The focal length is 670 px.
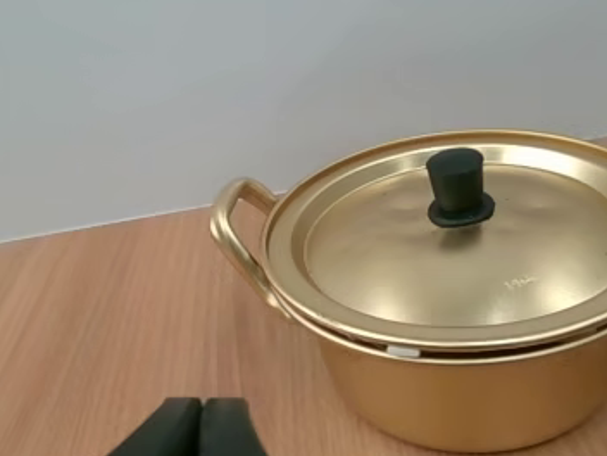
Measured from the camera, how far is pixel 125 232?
48.6 centimetres

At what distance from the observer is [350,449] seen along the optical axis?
27.9 centimetres

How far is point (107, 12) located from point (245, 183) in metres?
0.181

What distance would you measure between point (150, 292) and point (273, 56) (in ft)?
0.569

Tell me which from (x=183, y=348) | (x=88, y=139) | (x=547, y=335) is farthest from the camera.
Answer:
(x=88, y=139)

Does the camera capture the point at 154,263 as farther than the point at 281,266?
Yes

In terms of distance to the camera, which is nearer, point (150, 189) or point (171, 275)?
point (171, 275)

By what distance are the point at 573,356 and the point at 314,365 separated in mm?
132

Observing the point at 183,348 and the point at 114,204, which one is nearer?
the point at 183,348

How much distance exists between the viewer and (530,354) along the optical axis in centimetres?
22.1

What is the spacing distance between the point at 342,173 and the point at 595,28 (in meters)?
0.230

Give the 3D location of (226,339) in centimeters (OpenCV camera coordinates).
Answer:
(-4.1, 6.0, 35.7)

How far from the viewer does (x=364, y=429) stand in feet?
0.942

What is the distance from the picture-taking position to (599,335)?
0.222 metres

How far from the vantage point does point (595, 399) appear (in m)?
0.266

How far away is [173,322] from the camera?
379 mm

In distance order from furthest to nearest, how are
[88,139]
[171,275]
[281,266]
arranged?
[88,139] > [171,275] > [281,266]

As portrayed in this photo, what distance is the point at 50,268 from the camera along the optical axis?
0.457 metres

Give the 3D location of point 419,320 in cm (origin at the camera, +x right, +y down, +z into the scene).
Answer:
(4.1, 3.3, 23.8)

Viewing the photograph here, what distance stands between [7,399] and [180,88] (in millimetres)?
226

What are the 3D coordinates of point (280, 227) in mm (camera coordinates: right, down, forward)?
(-11, 0, 308)

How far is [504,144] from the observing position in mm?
336

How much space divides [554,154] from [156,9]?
0.257m
